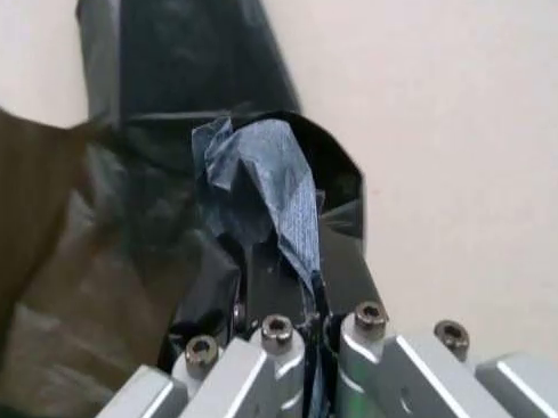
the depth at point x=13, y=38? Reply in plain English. Somewhere near 18.4 inches.
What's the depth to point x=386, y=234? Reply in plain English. Depth: 18.3 inches.
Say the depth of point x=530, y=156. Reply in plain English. Point x=530, y=156 sits about 16.9 inches away.
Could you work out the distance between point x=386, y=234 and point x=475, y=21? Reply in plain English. Somewhere around 7.7 inches.
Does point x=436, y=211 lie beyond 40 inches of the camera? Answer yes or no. no
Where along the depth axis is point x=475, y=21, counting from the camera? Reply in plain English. 16.1 inches, roughly.
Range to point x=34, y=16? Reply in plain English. 18.0 inches or so.
